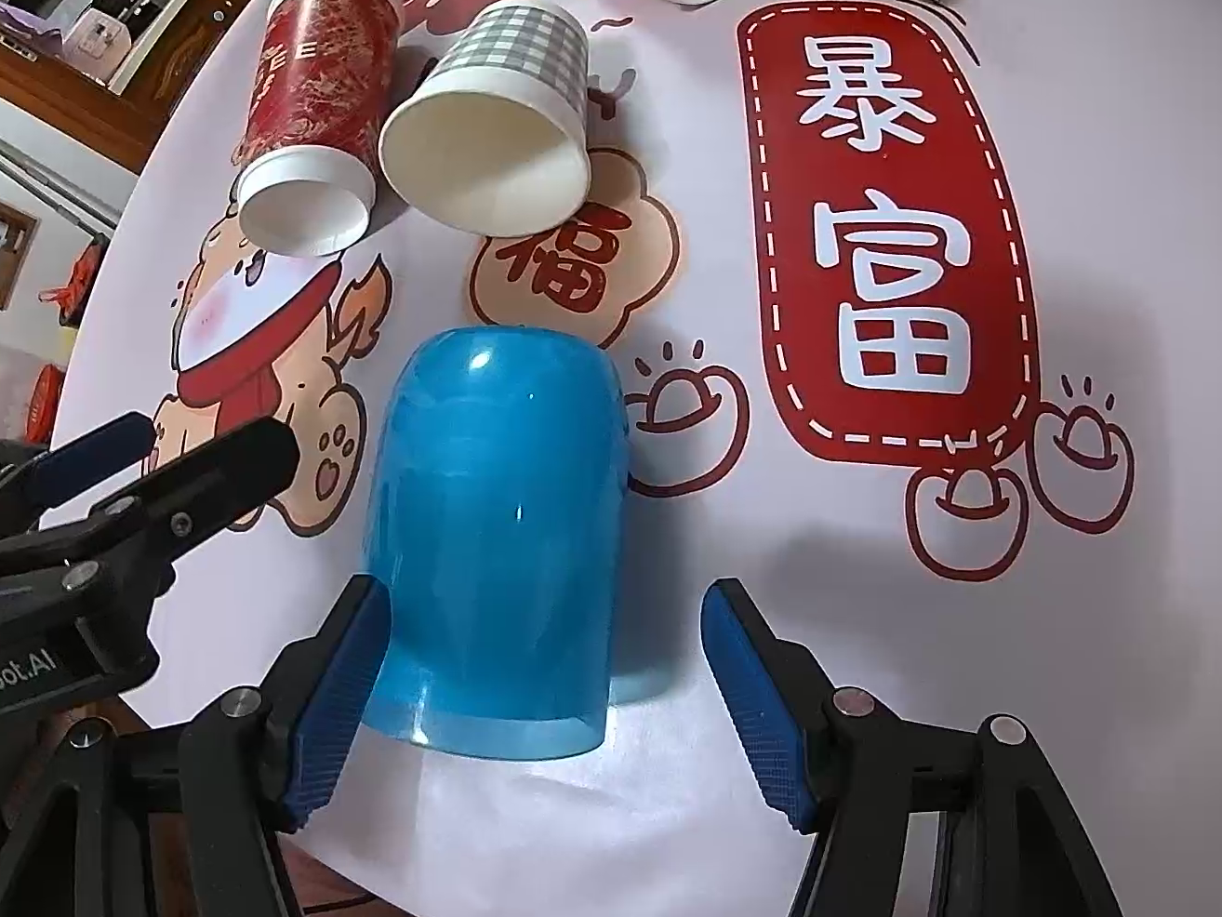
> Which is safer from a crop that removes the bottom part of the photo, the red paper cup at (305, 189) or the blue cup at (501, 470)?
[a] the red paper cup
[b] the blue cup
[a] the red paper cup
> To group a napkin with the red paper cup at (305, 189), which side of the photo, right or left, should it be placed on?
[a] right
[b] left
[b] left
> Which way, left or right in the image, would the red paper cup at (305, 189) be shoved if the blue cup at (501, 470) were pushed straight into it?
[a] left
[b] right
[a] left
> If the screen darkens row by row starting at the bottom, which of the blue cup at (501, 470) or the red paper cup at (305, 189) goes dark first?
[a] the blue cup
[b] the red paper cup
[a] the blue cup
